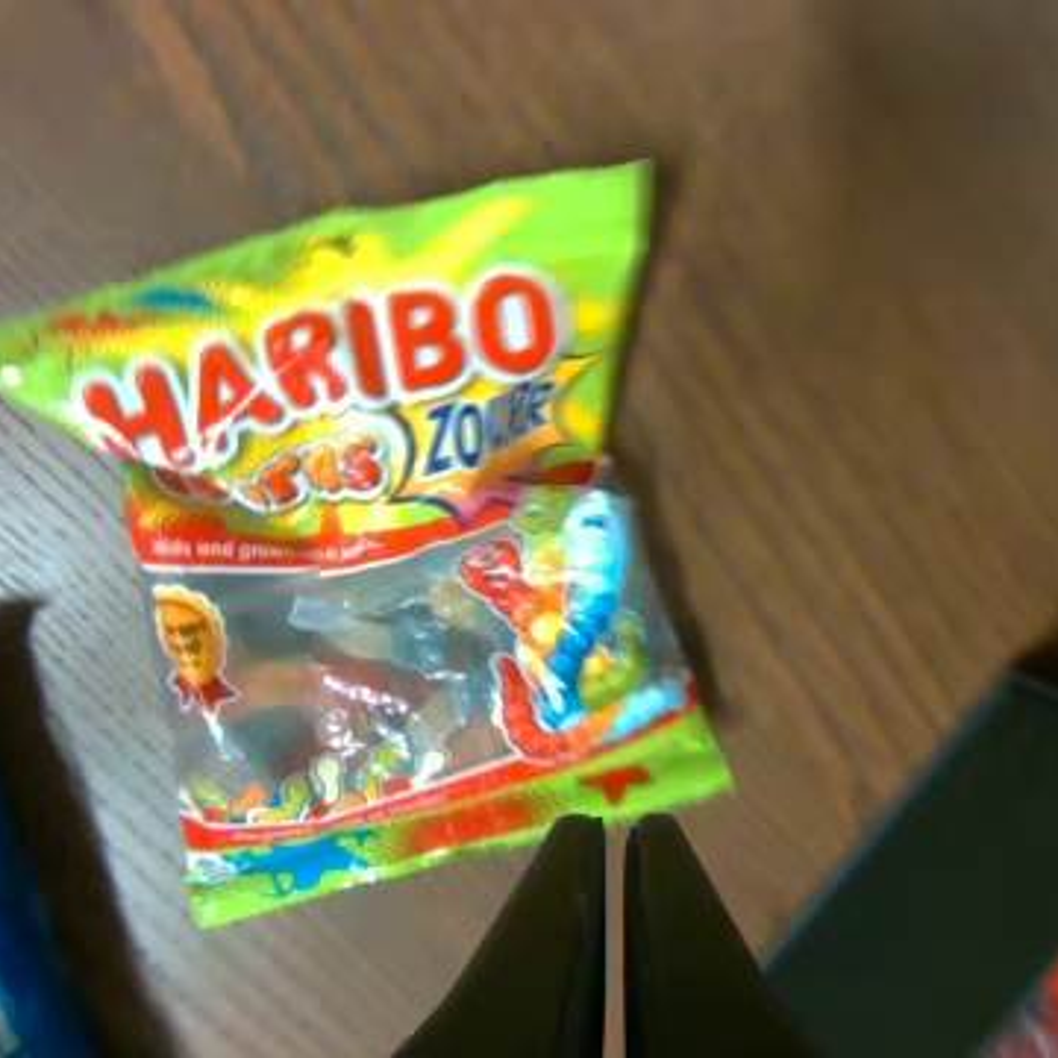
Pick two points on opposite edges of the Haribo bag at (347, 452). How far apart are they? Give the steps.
Real size ≈ 15.6 cm
Edge pixels: (288, 227), (451, 850)
Size in the image = sqrt((451 - 288)^2 + (850 - 227)^2) = 644 px
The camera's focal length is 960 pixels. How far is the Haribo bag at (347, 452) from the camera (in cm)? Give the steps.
Depth = focal length * real size / size in the image = 960 * 15.6 / 644 = 23.3 cm
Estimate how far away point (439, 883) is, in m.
0.265
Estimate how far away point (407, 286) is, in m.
0.214
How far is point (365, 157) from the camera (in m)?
0.231
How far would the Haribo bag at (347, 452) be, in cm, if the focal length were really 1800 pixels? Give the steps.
Depth = focal length * real size / size in the image = 1800 * 15.6 / 644 = 43.6 cm
